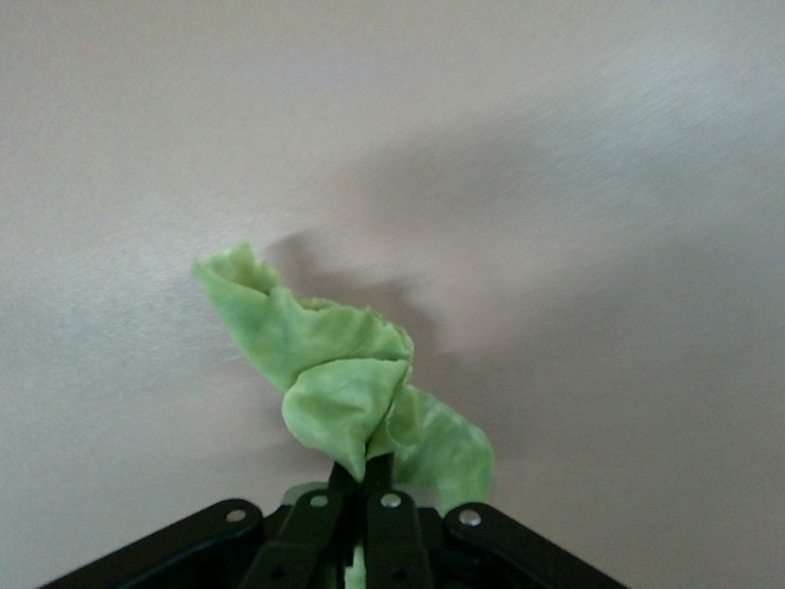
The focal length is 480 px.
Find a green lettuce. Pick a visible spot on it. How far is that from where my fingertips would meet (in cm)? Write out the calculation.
Where the fingertips would meet: at (366, 479), depth ≈ 16.4 cm
Green lettuce: at (339, 361), depth ≈ 13.9 cm
Forward = object depth - fingertip depth = 13.9 - 16.4 = -2.5 cm
Right of the fingertips ≈ -0.6 cm
Down from the fingertips ≈ -4.4 cm
Total distance = √(forward² + right² + down²) = √((-2.5)² + (-0.6)² + (-4.4)²) = 5.1 cm
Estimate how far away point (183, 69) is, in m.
0.153
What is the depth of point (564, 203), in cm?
16.1
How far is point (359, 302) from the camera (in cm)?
16.5
